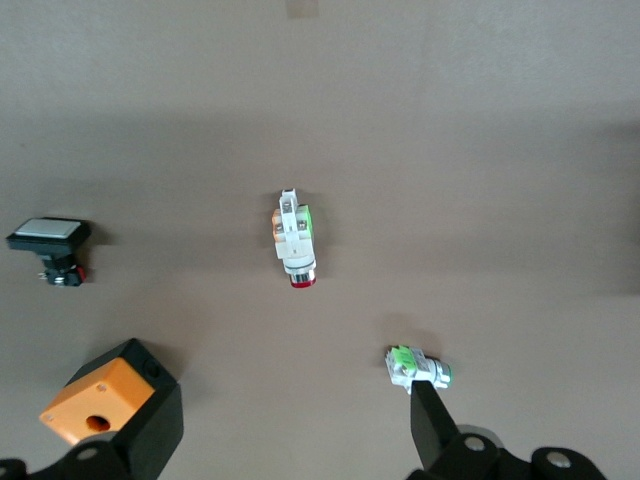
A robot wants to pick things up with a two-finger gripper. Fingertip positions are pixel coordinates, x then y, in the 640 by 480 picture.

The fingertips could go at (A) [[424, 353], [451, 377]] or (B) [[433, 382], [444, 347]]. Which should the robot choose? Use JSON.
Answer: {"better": "B", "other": "finger_hits_object"}

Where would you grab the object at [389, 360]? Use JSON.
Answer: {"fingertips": [[420, 378], [429, 340]]}

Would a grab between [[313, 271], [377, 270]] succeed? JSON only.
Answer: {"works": false, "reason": "finger_hits_object"}

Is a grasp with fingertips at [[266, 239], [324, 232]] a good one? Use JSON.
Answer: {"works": true}

